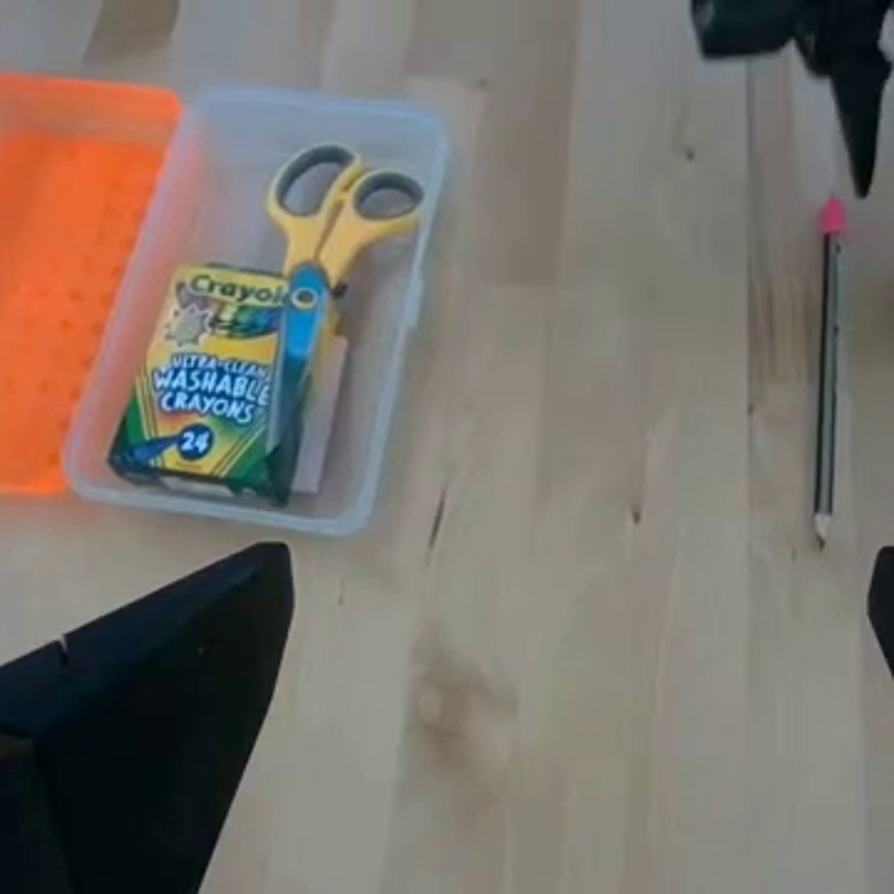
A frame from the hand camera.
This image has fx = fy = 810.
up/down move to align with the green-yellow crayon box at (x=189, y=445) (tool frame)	Down by 5.4 centimeters.
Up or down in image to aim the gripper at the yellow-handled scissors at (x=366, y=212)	Up.
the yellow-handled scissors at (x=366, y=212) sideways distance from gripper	Left by 8.2 centimeters.
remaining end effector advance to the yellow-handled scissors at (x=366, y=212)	33.1 centimeters.
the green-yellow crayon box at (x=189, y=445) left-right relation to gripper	Left.
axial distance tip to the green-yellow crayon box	21.6 centimeters.
